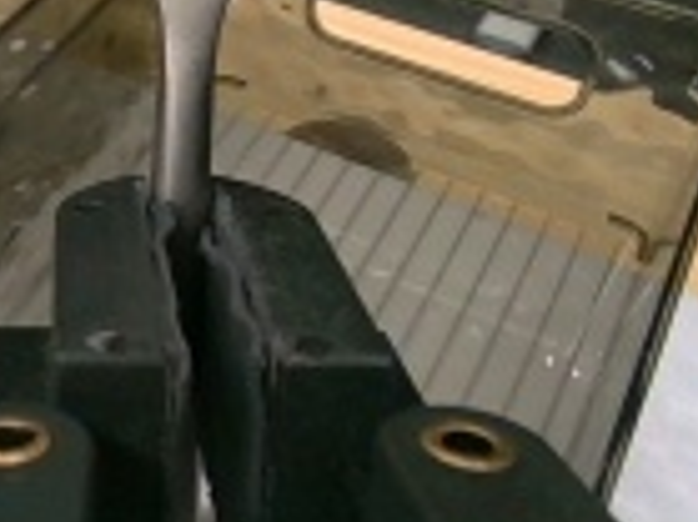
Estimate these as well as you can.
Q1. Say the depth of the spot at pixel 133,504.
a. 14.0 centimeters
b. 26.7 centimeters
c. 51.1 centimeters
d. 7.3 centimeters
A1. d

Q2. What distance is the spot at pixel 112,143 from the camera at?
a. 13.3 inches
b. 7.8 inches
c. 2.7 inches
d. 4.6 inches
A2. a

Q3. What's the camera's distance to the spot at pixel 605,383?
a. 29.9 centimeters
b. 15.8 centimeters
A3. a

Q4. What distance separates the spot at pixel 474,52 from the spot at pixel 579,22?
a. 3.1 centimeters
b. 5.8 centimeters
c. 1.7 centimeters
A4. a

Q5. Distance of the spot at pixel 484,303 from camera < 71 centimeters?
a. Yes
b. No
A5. a

